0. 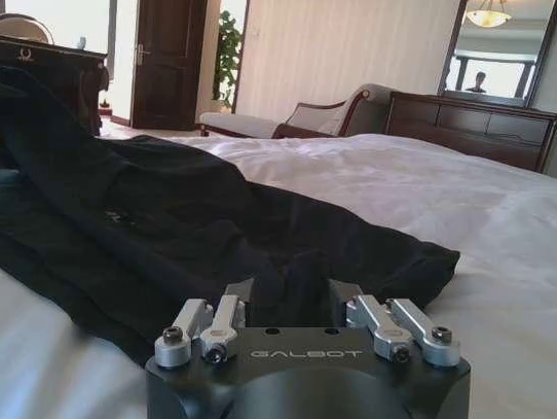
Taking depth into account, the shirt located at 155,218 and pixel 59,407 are 0.2 metres apart.
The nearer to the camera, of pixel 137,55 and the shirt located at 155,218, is the shirt located at 155,218.
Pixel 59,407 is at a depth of 0.2 metres.
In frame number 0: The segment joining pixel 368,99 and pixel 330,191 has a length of 2.6 metres.
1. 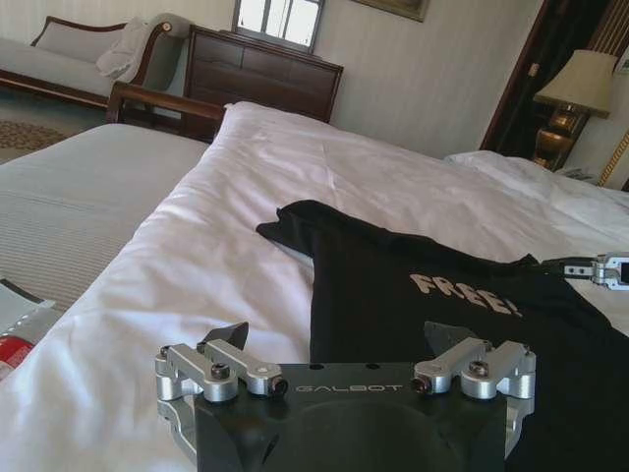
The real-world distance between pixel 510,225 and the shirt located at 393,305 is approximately 0.6 metres.
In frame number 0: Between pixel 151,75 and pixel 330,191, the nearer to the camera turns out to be pixel 330,191.
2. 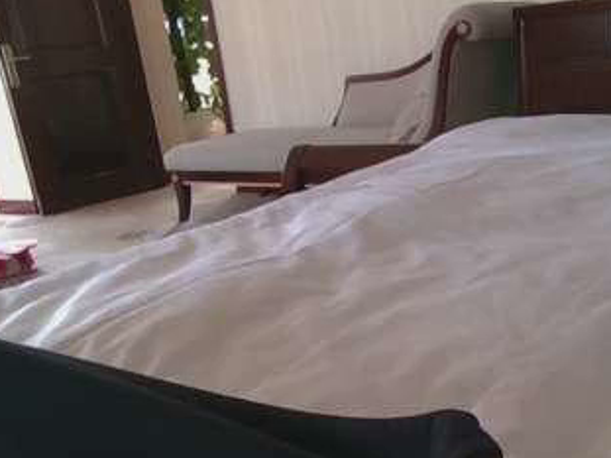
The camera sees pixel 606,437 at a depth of 0.4 metres.
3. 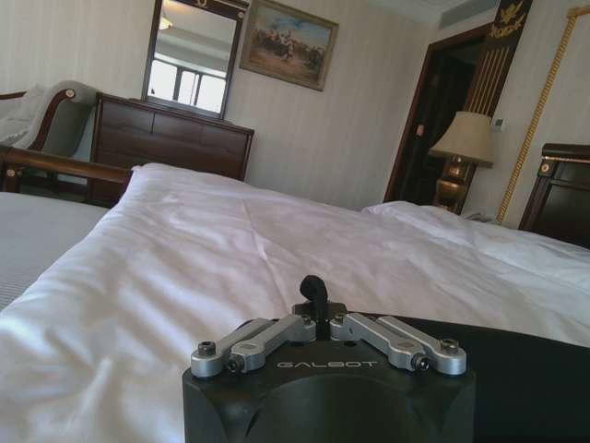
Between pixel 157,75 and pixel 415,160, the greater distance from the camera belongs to pixel 415,160.
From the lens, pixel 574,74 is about 2.1 metres away.
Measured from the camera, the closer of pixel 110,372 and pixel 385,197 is pixel 110,372.
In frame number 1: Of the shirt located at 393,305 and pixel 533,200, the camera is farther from pixel 533,200.
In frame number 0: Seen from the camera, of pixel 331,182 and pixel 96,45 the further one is pixel 96,45.
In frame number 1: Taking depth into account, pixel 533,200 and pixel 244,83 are 2.3 metres apart.
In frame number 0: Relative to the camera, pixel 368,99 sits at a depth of 3.1 metres.
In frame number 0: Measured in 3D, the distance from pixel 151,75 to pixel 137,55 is 0.3 metres.
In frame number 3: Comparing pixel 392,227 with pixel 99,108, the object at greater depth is pixel 99,108.
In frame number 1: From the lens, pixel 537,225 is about 1.0 metres away.
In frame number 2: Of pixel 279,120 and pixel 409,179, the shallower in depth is pixel 409,179.
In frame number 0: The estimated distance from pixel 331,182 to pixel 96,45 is 5.3 metres.
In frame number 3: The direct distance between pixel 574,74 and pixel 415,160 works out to 1.7 metres.
